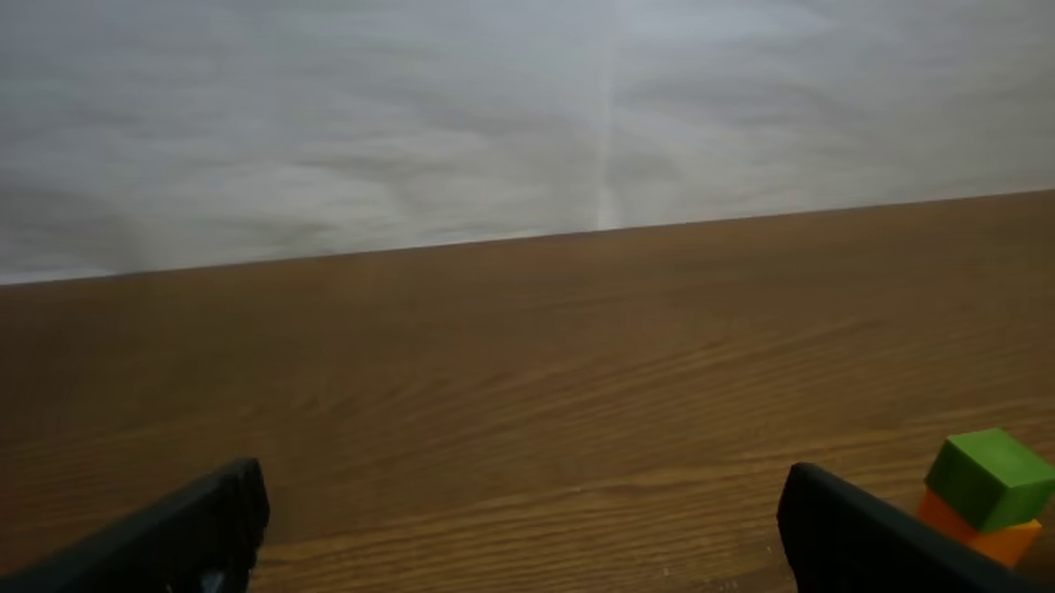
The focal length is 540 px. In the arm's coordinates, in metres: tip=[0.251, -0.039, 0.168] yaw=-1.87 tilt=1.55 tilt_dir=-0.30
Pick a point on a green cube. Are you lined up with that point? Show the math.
Green cube: at (989, 475)
Where the gripper would land, going straight down: below the picture
Offset right in the picture ≈ 0.180 m
Offset up in the picture ≈ 0.095 m
Picture right, in the arm's axes = (cos(yaw), sin(yaw)) = (cos(-1.87), sin(-1.87)) = (-0.295, -0.956)
Picture up, in the arm's axes = (-sin(yaw), cos(yaw)) = (0.956, -0.295)
Move = offset right · picture right + offset up · picture up = 0.180 · (-0.295, -0.956) + 0.095 · (0.956, -0.295) = (0.038, -0.200) m
Goal = tip + move = (0.251, -0.039) + (0.038, -0.200) = (0.289, -0.239) m
Length of the move = √(0.038² + (-0.200)²) = 0.204 m
Lined up (within 0.02 m)? 0.204 ≥ 0.02, so no
